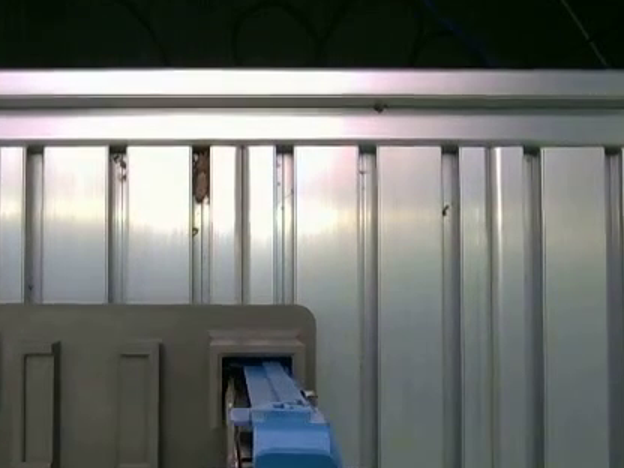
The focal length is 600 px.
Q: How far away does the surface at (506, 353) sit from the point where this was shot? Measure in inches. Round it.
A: 12
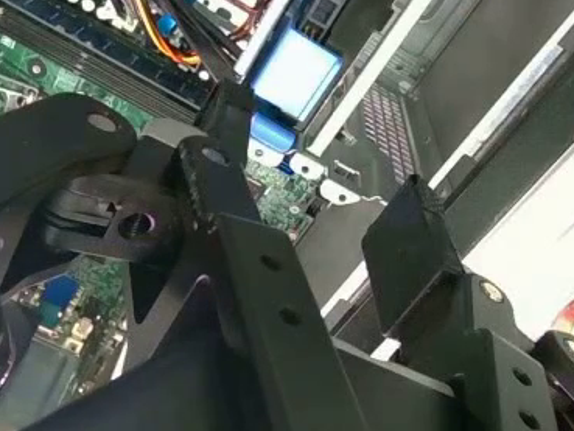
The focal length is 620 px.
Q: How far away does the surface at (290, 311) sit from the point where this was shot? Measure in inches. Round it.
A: 3
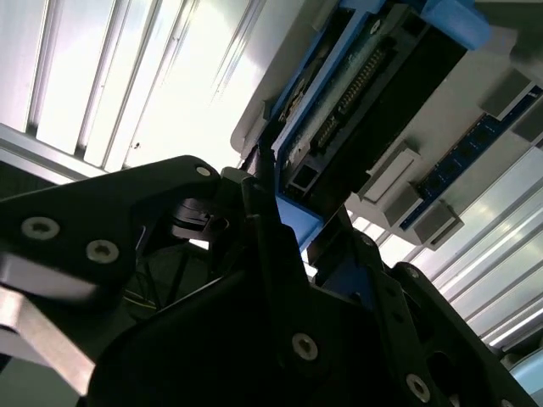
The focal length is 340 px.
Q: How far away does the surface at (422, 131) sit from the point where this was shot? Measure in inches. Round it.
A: 10
